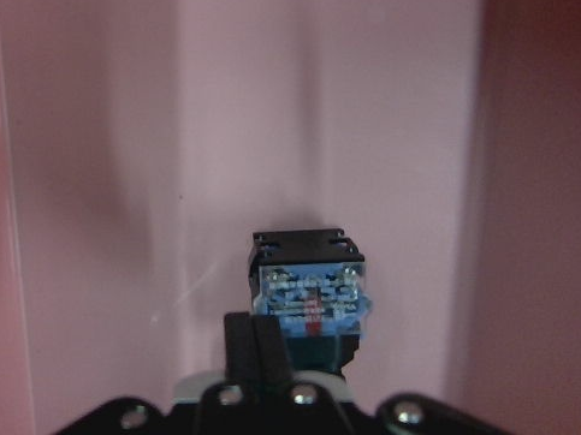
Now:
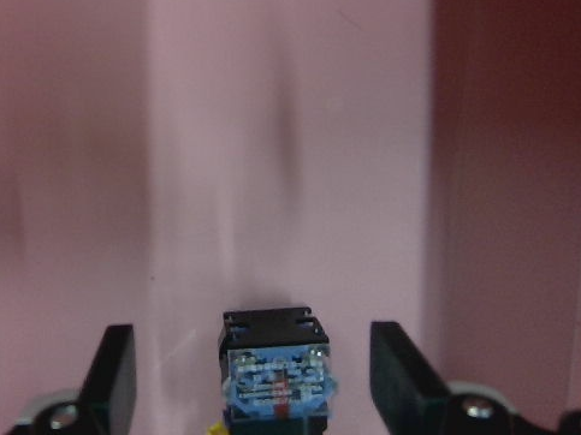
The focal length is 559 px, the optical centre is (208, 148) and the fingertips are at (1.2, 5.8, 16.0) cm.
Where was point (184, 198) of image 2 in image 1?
[215, 116]
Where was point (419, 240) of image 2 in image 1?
[460, 162]
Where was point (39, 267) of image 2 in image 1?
[65, 183]
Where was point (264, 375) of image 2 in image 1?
[296, 292]
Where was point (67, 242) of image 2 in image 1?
[94, 159]
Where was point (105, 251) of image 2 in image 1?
[133, 171]
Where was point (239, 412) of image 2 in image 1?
[270, 329]
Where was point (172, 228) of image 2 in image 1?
[202, 148]
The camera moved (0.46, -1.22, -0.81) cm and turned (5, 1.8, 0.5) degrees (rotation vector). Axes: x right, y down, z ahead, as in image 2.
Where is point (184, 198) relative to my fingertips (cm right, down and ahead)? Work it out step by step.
Match in image 1: (215, 116)
Lens distortion: small
Corrected for the turn = (215, 116) rotated by (-5, -1.8, -0.5) degrees = (197, 165)
Parallax in y = 165 - 198 = -33 px
Pixels from centre = 165 - 148 = 17 px
Depth = (focal length * move down - pixels from centre * move ahead) / parallax = (559 * (-1.22) - 17 * (-0.81)) / (-33) = (-681.98 - (-13.77)) / (-33) = -668.21 / (-33) = 20.2 cm
Right of the camera = (x - centre x) * depth / focal length = (184 - 208) * 20.2 / 559 = -0.9 cm
Down from the camera = (y - centre y) * depth / focal length = (198 - 148) * 20.2 / 559 = 1.8 cm
From the fingertips = (right, down, depth) - fingertips = (-0.9, 1.8, 20.2) - (1.2, 5.8, 16.0) = (-2.1, -4.0, 4.2) cm
If I closed now, would that point be between the fingertips? no
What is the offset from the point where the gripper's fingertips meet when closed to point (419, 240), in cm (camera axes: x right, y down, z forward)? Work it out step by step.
Match in image 1: (460, 162)
Lens distortion: small
Corrected for the turn = (460, 162) rotated by (-5, -1.8, -0.5) degrees = (441, 208)
Parallax in y = 208 - 240 = -32 px
Pixels from centre = 208 - 148 = 60 px
Depth = (focal length * move down - pixels from centre * move ahead) / parallax = (559 * (-1.22) - 60 * (-0.81)) / (-32) = (-681.98 - (-48.6)) / (-32) = -633.38 / (-32) = 19.8 cm
Right of the camera = (x - centre x) * depth / focal length = (419 - 208) * 19.8 / 559 = 7.5 cm
Down from the camera = (y - centre y) * depth / focal length = (240 - 148) * 19.8 / 559 = 3.3 cm
From the fingertips = (right, down, depth) - fingertips = (7.5, 3.3, 19.8) - (1.2, 5.8, 16.0) = (6.3, -2.5, 3.8) cm
If I closed now, would that point be between the fingertips? no
